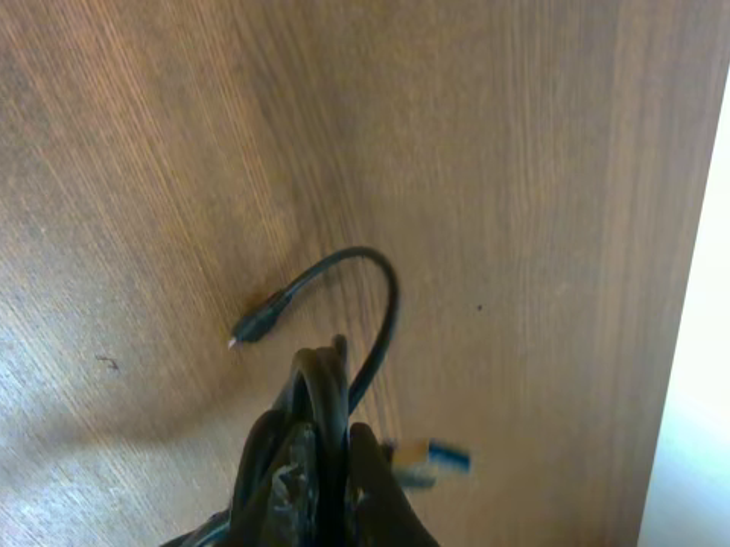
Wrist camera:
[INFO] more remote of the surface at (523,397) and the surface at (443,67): The surface at (523,397)
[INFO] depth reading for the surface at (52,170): 23.3 cm
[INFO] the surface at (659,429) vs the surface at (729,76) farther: The surface at (659,429)
